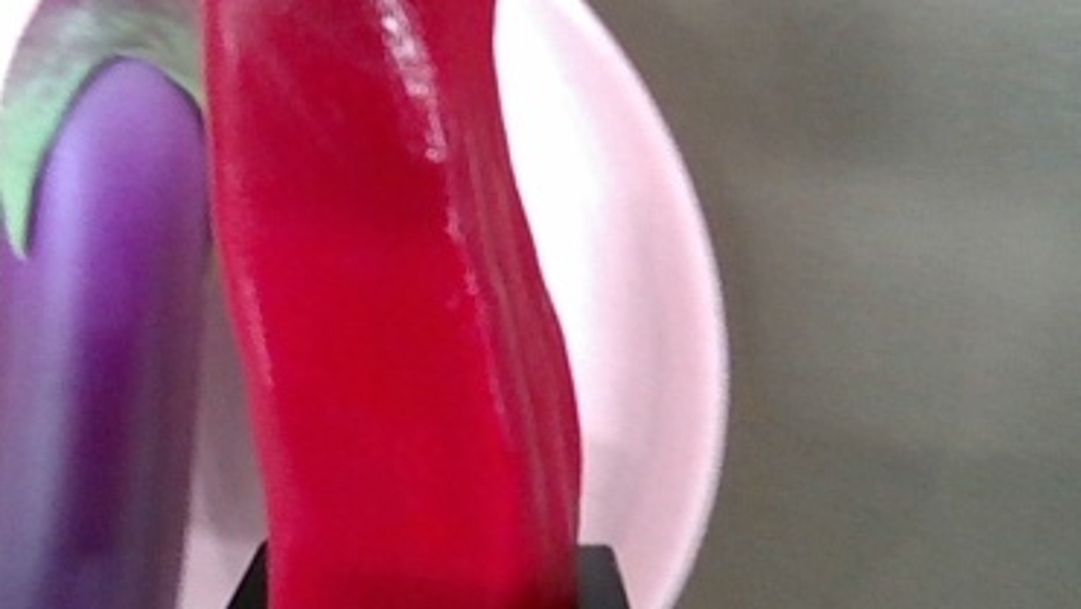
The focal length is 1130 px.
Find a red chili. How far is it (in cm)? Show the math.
Position in the image: (412, 391)
Edges: (239, 343), (553, 318)
Size in the image = √((553 − 239)² + (343 − 318)²) = 315 px
Real size ≈ 3.1 cm
Distance from the camera = focal length × real size ÷ size in the image = 1130 × 3.1 ÷ 315 = 11.1 cm
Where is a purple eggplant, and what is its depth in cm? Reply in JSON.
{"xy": [74, 531], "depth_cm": 18.1}
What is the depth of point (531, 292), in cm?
11.2
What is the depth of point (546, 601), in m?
0.12
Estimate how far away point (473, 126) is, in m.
0.10
